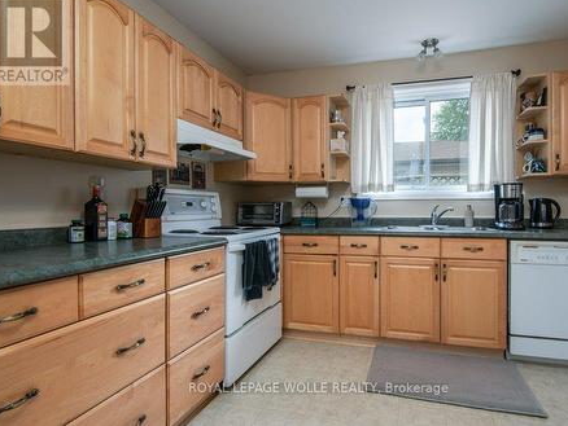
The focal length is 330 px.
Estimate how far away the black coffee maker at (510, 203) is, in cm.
264.1
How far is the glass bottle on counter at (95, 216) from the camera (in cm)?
181.9
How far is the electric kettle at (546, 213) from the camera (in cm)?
267.0
